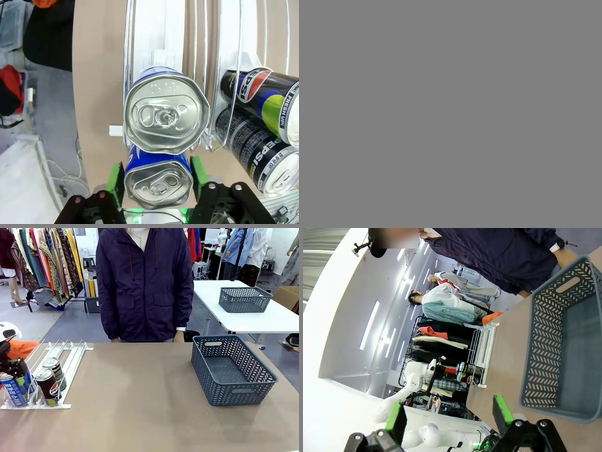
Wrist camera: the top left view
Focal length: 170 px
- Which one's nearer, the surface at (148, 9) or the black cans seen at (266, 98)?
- the black cans seen at (266, 98)
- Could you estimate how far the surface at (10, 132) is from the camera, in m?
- 1.24 meters
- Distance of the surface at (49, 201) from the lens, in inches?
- 54 inches
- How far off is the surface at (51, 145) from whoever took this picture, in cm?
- 128 centimeters
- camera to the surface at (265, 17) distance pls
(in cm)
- 19 centimeters
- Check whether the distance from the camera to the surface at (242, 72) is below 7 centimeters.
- no
